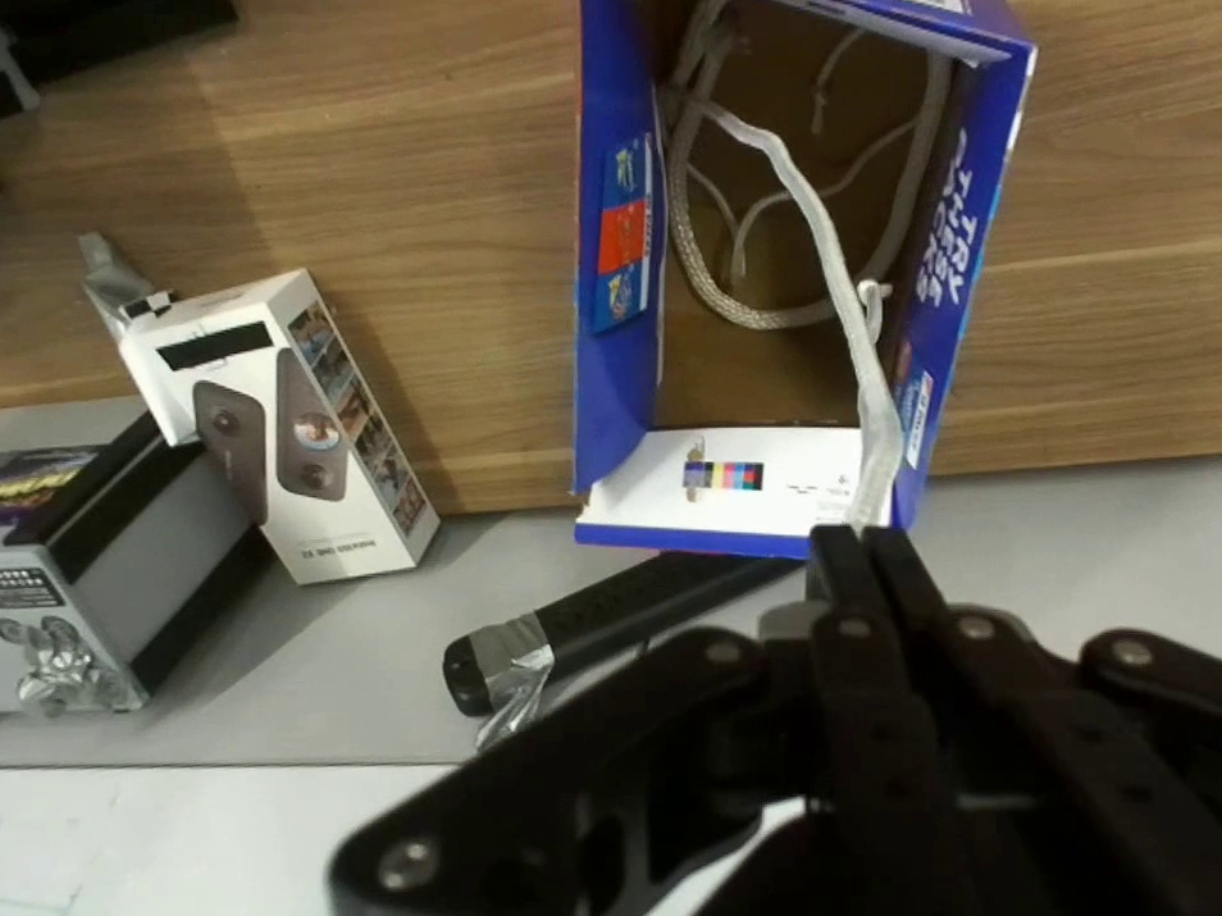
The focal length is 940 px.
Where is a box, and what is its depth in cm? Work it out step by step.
Pixel: (240, 363)
Opposite edges: (221, 462), (366, 385)
Size in pixels = √((366 - 221)² + (462 - 385)²) = 164 px
Physical size ≈ 12.1 cm
Depth = focal length × physical size / size in pixels = 940 × 12.1 / 164 = 69.4 cm
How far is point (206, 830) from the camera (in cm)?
58.0
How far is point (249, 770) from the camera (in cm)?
61.4
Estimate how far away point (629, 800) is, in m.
0.101
